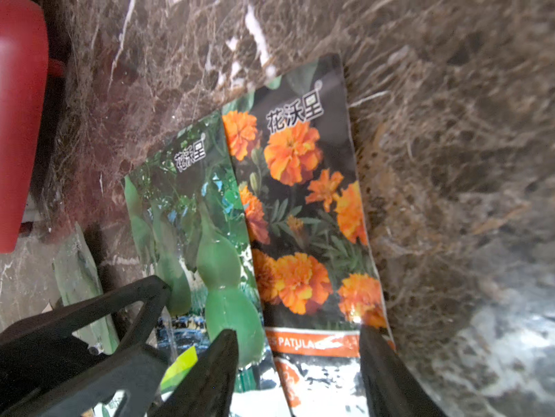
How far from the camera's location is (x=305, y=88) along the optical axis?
92 mm

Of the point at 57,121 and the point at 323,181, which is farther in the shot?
the point at 57,121

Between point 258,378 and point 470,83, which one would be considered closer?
point 470,83

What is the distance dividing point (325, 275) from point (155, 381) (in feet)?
0.26

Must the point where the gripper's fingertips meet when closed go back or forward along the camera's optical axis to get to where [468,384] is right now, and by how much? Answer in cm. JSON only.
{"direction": "back", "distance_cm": 1.9}

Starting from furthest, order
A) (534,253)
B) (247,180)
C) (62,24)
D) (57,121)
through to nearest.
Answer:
(57,121)
(62,24)
(247,180)
(534,253)

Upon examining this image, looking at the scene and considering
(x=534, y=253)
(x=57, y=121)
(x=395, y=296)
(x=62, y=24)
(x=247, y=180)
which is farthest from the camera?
(x=57, y=121)

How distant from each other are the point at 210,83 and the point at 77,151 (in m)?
0.17

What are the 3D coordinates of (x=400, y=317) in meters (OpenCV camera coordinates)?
(0.048, 0.039, 0.086)

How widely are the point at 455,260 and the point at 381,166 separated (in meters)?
0.04

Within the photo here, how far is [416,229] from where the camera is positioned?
0.08m

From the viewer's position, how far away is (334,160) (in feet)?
0.29

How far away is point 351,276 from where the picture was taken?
9.1cm

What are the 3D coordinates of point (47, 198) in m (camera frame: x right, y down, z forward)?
(-0.242, -0.010, 0.269)

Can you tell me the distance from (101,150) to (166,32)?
0.347ft

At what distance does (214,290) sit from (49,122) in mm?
244

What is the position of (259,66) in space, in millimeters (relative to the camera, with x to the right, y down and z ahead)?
(-8, -60, 107)

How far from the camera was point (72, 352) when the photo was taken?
0.15 metres

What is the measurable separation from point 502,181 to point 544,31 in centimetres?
3.9

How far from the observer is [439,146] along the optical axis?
0.239 ft

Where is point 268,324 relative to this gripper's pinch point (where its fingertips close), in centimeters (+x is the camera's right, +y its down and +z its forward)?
(-1.3, 0.3, 2.2)

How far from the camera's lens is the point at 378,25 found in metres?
0.08

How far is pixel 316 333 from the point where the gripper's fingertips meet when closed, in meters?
0.01

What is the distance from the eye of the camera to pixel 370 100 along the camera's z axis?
0.08 m

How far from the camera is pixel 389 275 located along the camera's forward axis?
86 millimetres

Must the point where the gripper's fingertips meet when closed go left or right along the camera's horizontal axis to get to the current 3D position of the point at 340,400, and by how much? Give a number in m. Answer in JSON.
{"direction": "right", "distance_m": 0.019}

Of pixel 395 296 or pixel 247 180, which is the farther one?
pixel 247 180
